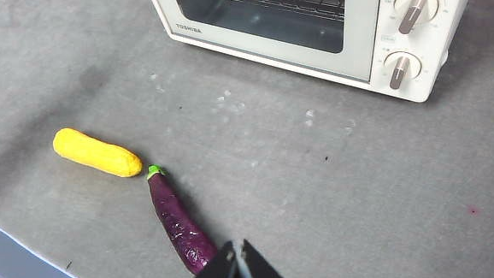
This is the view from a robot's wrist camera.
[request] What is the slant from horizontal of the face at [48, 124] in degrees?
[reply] 0
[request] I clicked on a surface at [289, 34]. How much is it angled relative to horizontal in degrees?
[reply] 77
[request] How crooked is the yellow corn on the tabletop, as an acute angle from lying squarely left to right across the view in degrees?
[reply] 26
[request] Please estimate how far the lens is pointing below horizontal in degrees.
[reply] 56
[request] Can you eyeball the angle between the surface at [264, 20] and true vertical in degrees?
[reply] 37
